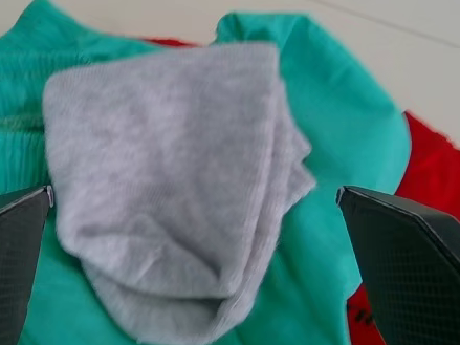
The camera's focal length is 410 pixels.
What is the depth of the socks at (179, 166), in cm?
14.5
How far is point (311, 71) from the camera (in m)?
0.185
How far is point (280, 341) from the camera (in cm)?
13.4
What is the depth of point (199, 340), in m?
0.127
